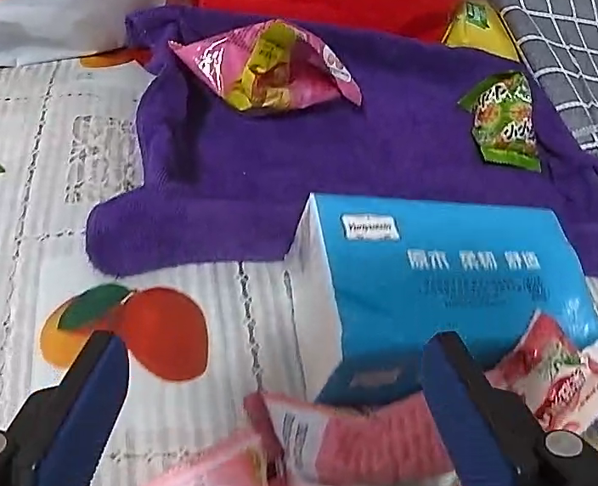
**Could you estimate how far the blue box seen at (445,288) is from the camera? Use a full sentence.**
Looking through the camera, the blue box seen at (445,288) is about 22.8 centimeters away.

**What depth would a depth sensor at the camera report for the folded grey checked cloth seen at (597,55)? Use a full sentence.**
In camera coordinates, the folded grey checked cloth seen at (597,55) has a depth of 49.1 centimeters.

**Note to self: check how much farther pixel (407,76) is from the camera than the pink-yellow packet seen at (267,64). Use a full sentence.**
With the pink-yellow packet seen at (267,64) set to zero depth, pixel (407,76) sits at 13.0 centimeters.

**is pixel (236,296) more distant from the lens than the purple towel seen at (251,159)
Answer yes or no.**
no

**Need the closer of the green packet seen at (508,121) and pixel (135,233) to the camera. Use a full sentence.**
Looking at the green packet seen at (508,121) and pixel (135,233), the camera sits closer to pixel (135,233).

